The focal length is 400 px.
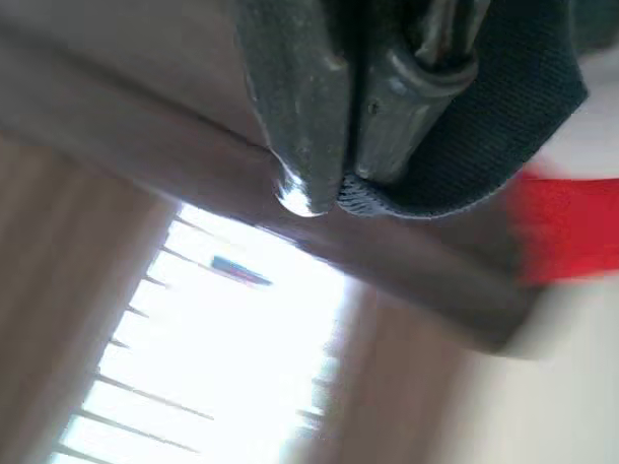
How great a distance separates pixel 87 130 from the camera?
85.9cm

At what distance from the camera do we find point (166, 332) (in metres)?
1.18

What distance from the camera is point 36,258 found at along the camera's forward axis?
1042 millimetres

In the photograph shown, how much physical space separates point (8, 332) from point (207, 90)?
2.723 feet

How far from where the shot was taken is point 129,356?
1160 mm

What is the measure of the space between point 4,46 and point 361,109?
105.5 cm

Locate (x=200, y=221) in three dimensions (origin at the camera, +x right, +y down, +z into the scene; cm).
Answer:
(-30.6, -2.9, 113.9)

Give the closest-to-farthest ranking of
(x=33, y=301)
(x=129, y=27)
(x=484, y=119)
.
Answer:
(x=484, y=119) < (x=129, y=27) < (x=33, y=301)

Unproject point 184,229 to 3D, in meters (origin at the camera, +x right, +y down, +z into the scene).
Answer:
(-0.354, -0.006, 1.144)

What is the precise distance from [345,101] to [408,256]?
94.4cm

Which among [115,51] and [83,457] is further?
[83,457]

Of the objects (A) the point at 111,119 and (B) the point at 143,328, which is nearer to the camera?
(A) the point at 111,119

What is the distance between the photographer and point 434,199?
8.9 centimetres

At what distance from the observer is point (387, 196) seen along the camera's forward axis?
0.274 ft

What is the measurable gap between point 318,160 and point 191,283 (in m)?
1.16

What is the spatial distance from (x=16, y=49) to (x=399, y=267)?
947 mm

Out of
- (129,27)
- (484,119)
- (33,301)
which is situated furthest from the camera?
(33,301)

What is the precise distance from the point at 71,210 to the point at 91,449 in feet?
2.29

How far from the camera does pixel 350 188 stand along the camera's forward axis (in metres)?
0.08

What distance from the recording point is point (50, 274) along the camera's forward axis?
1057 millimetres

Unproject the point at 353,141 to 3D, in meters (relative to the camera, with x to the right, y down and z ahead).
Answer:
(0.007, -0.015, 0.068)

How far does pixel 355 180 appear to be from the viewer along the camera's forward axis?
0.08m
